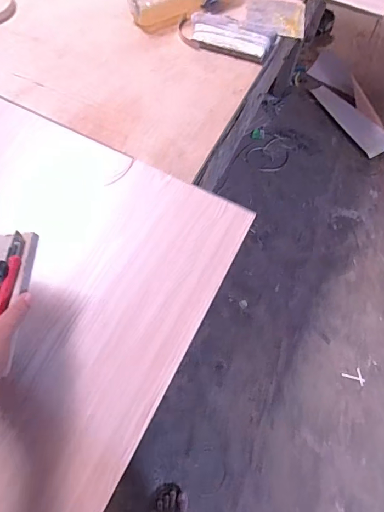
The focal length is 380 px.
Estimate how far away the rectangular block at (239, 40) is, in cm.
89.1
